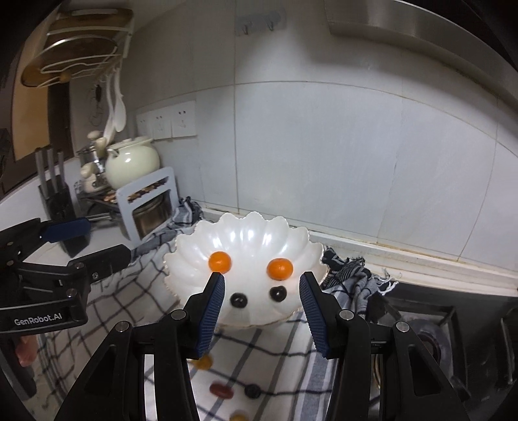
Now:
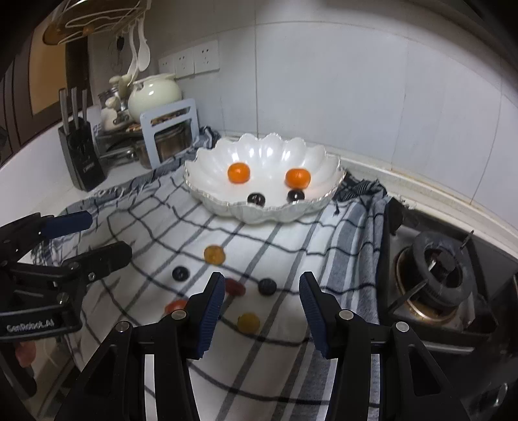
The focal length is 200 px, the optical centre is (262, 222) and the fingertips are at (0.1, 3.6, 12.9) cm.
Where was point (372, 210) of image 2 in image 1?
[355, 302]
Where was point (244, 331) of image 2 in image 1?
out of view
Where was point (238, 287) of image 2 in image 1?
[227, 393]
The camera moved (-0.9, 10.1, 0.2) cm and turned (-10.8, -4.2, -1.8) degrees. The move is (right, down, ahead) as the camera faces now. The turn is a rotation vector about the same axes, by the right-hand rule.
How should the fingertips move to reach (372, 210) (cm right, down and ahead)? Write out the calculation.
Match in image 1: (355, 302)
Lens distortion: too large to triangulate
Depth ≈ 28.1 cm
Right of the camera ≈ 17.4 cm
Down from the camera ≈ -2.0 cm
From the fingertips = (right, down, depth) - fingertips = (17.4, -2.0, 28.1) - (0.1, 3.6, 12.9) = (17.3, -5.6, 15.2) cm
If I closed now, would that point be between the fingertips? no
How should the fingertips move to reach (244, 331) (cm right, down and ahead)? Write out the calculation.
Match in image 1: out of view, so can't triangulate
Depth ≈ 17.9 cm
Right of the camera ≈ -1.8 cm
Down from the camera ≈ 11.0 cm
From the fingertips = (right, down, depth) - fingertips = (-1.8, 11.0, 17.9) - (0.1, 3.6, 12.9) = (-1.9, 7.4, 5.0) cm
If I closed now, would that point be between the fingertips? no
